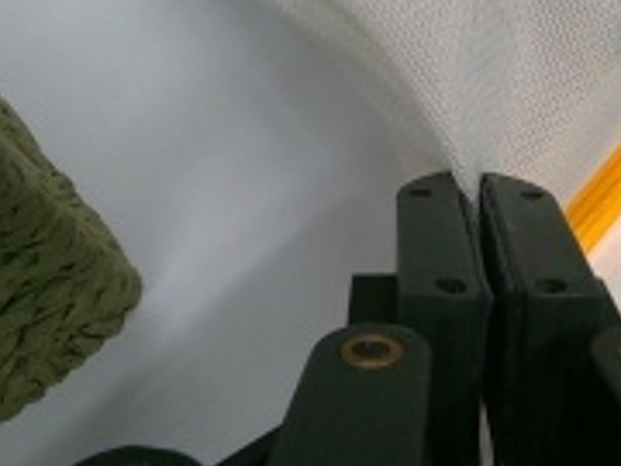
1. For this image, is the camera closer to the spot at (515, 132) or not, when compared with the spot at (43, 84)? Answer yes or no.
yes
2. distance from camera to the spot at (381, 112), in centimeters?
It's 13.3 centimeters away.
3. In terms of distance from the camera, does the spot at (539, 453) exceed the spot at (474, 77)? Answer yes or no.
no
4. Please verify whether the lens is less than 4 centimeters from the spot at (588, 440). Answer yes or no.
no
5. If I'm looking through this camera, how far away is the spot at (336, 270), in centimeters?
Around 13.4 centimeters.
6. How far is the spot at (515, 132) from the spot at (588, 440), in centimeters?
That's roughly 6.1 centimeters.
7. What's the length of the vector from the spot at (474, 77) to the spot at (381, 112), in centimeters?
The distance is about 2.0 centimeters.
